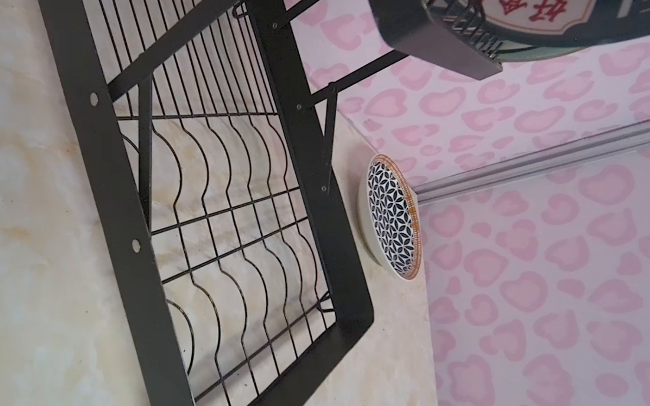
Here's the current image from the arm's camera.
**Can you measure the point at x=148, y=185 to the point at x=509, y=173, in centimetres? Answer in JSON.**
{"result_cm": 82.9}

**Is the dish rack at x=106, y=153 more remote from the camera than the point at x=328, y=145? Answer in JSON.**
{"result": false}

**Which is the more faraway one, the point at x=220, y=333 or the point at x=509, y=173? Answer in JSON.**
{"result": "point at x=509, y=173"}

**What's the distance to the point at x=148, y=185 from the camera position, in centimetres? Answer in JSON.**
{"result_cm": 23.4}

